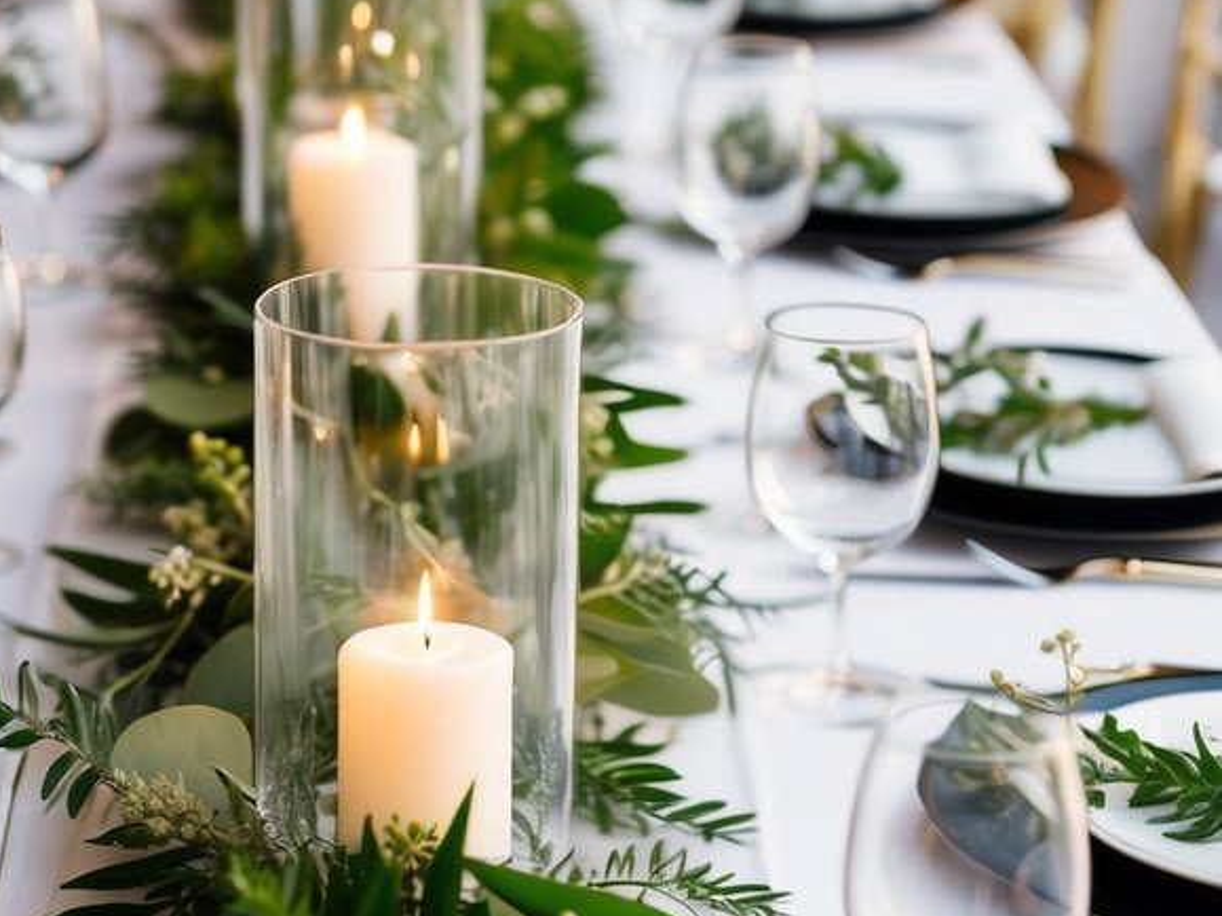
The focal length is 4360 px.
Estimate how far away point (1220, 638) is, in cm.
226.1
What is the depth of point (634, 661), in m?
2.132
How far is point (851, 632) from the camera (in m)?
2.275
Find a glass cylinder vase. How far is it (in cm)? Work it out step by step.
Pixel: (414, 558)
Edge pixels: (414, 264), (421, 824)
Size in the image = sqrt((421 - 414)^2 + (824 - 264)^2) = 560 px
True size ≈ 25.1 cm
Depth = focal length * true size / size in the image = 4360 * 25.1 / 560 = 195.4 cm
